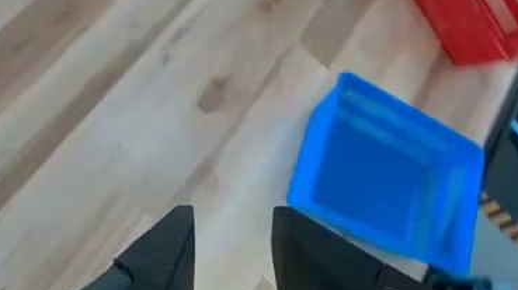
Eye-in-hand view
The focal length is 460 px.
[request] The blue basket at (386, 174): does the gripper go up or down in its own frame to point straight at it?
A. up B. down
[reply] B
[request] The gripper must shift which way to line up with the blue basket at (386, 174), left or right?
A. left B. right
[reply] B
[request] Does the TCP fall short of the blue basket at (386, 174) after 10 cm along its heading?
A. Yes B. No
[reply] A
